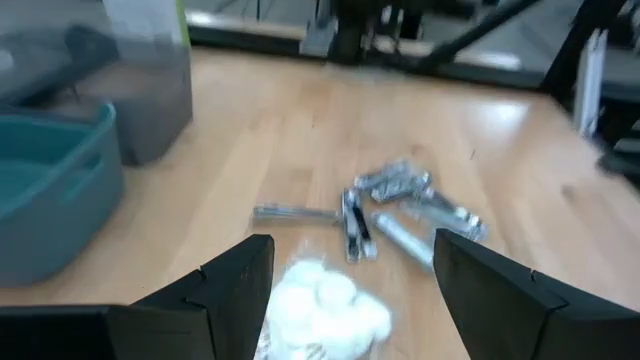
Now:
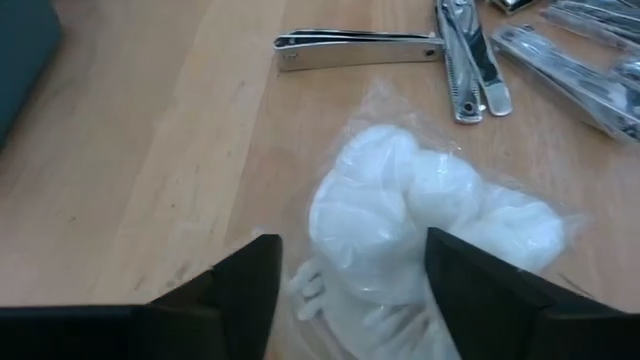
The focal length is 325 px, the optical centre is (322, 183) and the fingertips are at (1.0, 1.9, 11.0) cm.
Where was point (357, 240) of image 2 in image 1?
[290, 312]
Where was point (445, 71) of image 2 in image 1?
[343, 233]
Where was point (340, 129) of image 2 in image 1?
[284, 261]
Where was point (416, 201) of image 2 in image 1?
[320, 294]
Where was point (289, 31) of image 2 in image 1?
[261, 202]
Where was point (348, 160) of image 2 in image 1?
[289, 276]
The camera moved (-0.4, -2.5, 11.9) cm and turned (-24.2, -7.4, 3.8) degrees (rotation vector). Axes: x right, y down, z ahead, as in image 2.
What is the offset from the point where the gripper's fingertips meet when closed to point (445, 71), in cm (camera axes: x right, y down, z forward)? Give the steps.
In image 1: (343, 233)
Lens distortion: small
With the camera's turn undone = (343, 233) rotated by (24.2, 7.4, -3.8) degrees = (386, 90)
Disparity in x = 386 - 445 = -59 px
Pixels from centre = 386 - 322 = 64 px
Depth = (focal length * move right - pixels from centre * move ahead) / disparity = (325 * (-0.4) - 64 * 11.9) / (-59) = (-130 - 761.6) / (-59) = -891.6 / (-59) = 15.1 cm
Right of the camera = (x - centre x) * depth / focal length = (445 - 322) * 15.1 / 325 = 5.7 cm
Down from the camera = (y - centre y) * depth / focal length = (71 - 183) * 15.1 / 325 = -5.2 cm
From the fingertips = (right, down, depth) - fingertips = (5.7, -5.2, 15.1) - (1.0, 1.9, 11.0) = (4.7, -7.1, 4.1) cm
Would the fingertips close on that exact spot? no
